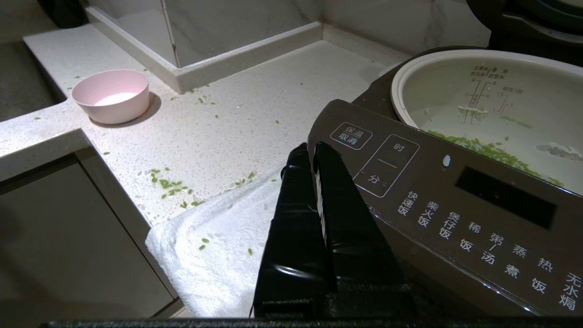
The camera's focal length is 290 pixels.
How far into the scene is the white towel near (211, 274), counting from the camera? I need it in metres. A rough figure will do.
0.31
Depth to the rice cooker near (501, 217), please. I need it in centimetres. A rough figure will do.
14
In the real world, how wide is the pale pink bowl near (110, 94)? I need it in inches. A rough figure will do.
5
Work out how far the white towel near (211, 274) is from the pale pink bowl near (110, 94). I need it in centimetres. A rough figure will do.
42
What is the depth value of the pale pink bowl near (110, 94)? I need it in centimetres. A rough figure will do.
53
